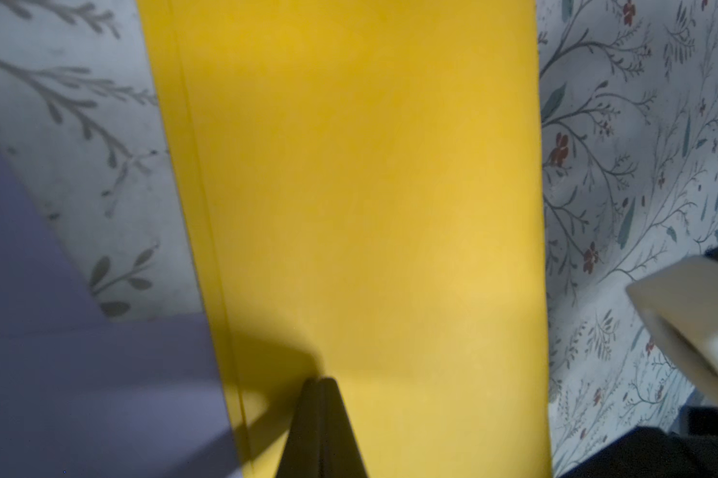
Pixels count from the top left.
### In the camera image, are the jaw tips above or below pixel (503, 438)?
above

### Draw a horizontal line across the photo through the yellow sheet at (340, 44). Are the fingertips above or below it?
below

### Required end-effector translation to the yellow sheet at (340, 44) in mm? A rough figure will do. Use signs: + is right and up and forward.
6, 86, 28

